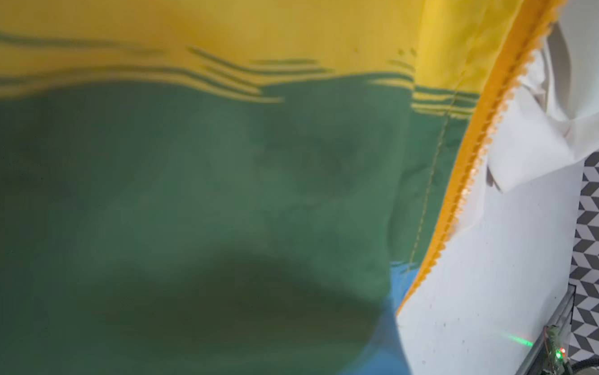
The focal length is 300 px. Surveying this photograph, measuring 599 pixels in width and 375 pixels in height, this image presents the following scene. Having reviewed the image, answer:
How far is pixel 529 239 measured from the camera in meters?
0.295

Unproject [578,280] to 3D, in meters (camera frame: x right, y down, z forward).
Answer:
(0.507, 0.157, 0.504)

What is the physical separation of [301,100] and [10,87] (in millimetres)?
54

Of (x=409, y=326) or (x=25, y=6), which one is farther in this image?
(x=409, y=326)

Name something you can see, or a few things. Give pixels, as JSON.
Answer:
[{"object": "orange zipper strip", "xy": [481, 127]}]

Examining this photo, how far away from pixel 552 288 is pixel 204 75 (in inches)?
20.31

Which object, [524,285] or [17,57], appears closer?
[17,57]

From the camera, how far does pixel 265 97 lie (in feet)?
0.237

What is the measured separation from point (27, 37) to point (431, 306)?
0.191 metres

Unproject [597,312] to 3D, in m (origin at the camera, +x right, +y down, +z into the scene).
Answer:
(0.531, 0.206, 0.488)

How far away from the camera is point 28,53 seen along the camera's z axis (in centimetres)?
5.6

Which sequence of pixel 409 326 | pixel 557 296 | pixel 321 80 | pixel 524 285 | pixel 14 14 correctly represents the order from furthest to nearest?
1. pixel 557 296
2. pixel 524 285
3. pixel 409 326
4. pixel 321 80
5. pixel 14 14

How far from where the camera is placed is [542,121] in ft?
0.510

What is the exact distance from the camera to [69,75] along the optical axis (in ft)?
0.195

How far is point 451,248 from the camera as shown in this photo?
0.181 meters

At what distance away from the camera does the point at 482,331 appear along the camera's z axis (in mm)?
228

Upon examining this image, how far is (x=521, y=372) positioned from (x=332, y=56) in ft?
1.282

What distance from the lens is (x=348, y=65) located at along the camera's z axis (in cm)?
7.6
